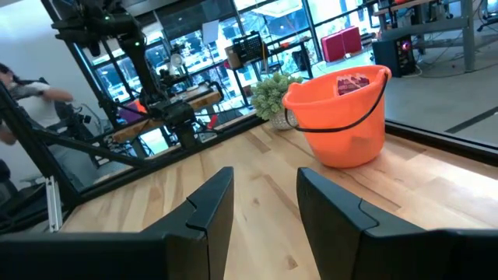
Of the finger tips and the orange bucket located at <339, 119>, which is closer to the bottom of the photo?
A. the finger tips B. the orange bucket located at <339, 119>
A. the finger tips

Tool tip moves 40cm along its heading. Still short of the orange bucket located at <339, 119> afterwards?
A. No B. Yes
A. No

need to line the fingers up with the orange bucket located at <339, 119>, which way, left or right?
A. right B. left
A. right

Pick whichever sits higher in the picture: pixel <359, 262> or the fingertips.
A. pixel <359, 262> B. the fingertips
B. the fingertips

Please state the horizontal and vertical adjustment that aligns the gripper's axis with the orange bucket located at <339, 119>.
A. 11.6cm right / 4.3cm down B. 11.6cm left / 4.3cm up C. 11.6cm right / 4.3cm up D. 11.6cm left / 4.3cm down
A. 11.6cm right / 4.3cm down

